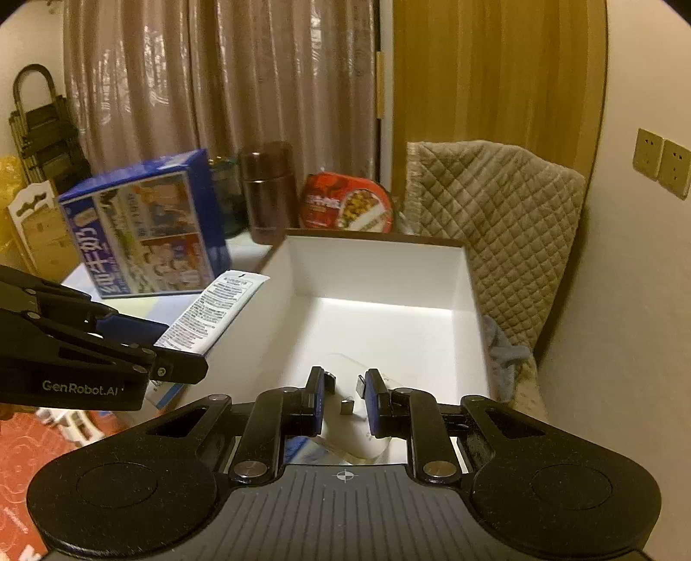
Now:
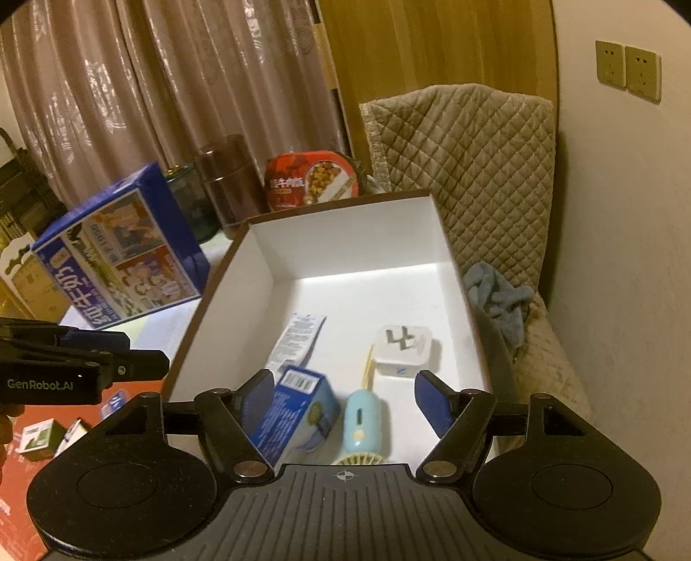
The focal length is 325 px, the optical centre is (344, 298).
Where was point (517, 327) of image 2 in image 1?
[508, 384]
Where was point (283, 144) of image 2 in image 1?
[317, 159]
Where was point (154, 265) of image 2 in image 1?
[180, 250]
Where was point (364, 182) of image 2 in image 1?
[397, 218]
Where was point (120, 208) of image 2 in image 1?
[162, 186]
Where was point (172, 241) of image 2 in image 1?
[204, 231]
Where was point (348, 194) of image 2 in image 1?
[380, 227]
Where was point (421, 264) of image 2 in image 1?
[438, 309]
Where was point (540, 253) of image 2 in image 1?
[542, 318]
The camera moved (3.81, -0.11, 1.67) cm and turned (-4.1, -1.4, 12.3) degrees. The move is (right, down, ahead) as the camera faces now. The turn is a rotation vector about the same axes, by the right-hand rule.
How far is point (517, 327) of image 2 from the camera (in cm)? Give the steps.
Match in image 1: (508, 384)
Lens distortion: too large to triangulate
Depth by eye ≈ 62.3 cm
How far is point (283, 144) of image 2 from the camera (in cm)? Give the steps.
Match in image 1: (317, 159)
Lens distortion: too large to triangulate
Depth by eye ≈ 133.0 cm
